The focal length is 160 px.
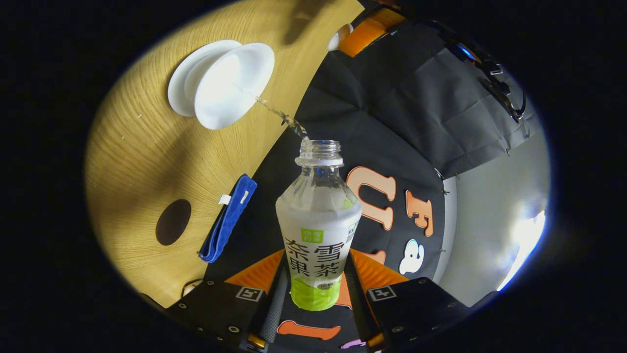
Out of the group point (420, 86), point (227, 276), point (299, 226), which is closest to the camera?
point (299, 226)

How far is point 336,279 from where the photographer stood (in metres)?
0.111

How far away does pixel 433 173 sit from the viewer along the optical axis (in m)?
0.989

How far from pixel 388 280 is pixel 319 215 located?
0.233 feet

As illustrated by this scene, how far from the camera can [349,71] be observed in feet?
1.917

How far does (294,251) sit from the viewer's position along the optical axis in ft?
0.320

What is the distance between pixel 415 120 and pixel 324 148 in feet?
3.109

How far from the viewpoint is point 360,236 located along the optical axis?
56.9 centimetres

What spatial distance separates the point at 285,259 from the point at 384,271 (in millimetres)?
81

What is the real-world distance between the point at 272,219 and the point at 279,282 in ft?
1.485

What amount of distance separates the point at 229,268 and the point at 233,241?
118 millimetres

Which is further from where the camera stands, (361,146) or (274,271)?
(361,146)

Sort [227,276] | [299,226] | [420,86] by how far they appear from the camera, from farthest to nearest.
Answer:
1. [420,86]
2. [227,276]
3. [299,226]

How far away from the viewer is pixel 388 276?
0.262ft

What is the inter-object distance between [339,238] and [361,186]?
1.996ft

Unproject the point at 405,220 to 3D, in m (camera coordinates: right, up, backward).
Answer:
(0.475, -0.237, -0.697)

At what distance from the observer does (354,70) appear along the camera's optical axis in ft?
1.902

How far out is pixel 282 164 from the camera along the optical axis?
595 mm

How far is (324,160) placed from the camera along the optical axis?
0.091 m

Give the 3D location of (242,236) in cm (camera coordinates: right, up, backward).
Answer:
(-24.7, -21.5, -46.5)

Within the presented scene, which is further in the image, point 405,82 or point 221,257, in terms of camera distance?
point 405,82

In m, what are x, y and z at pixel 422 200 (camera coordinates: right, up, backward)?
(0.679, -0.140, -0.821)

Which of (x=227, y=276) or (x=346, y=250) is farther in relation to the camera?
(x=227, y=276)
